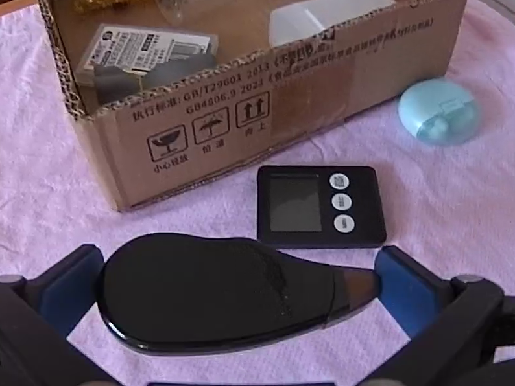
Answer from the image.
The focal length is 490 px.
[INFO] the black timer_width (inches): 2.7
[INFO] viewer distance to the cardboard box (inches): 9.4
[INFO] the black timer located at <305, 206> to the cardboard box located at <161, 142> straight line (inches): 3.3
